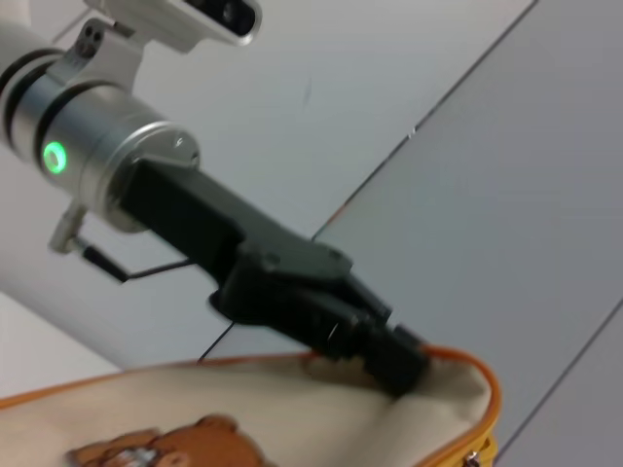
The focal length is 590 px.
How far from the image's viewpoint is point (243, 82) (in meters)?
0.681

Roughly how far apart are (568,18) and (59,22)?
2.034ft

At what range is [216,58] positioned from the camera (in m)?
0.656

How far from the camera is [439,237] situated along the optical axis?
742 mm

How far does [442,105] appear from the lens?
80.0 cm

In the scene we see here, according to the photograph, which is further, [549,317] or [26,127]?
[549,317]

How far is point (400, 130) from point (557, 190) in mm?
216

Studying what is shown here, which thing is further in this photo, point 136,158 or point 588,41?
point 588,41

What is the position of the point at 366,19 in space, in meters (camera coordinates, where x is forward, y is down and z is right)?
(0.721, -0.262, 0.059)

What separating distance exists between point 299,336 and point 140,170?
97mm

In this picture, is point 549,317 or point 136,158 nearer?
point 136,158

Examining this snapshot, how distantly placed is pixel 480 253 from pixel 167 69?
419mm

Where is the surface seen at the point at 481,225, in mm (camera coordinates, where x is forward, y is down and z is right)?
(731, -12, 202)

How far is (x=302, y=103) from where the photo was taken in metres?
0.724

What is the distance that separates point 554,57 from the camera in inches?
30.38

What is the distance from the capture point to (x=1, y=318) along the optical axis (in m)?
0.594

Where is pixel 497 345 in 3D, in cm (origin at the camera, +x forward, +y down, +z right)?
(67.9, 12.7, 20.6)

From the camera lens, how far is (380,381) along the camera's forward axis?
0.737ft

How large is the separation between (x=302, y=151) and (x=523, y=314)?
0.331 meters

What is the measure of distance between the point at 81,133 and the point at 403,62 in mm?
585

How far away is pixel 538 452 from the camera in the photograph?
64.0cm
